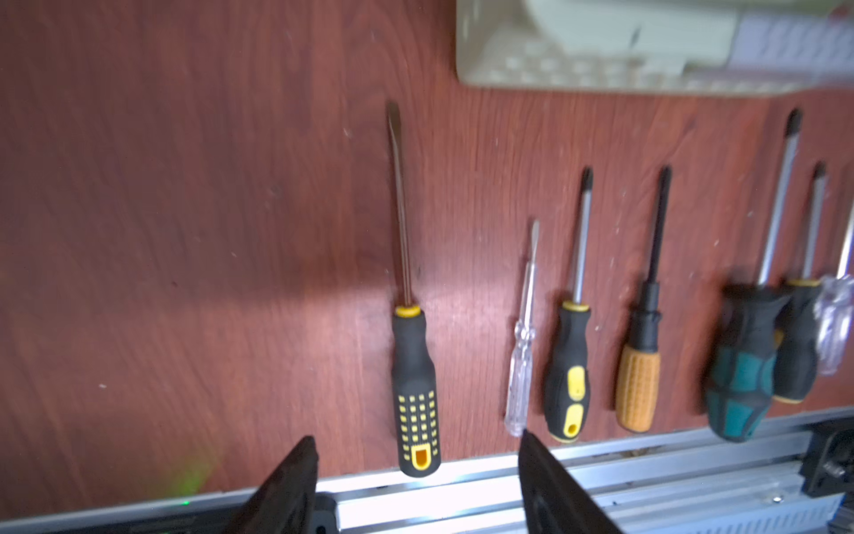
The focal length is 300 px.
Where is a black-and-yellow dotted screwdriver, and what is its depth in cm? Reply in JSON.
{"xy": [414, 369], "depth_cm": 16.5}
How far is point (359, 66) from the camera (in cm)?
14.3
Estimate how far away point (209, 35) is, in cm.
13.1
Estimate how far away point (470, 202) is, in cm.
16.8
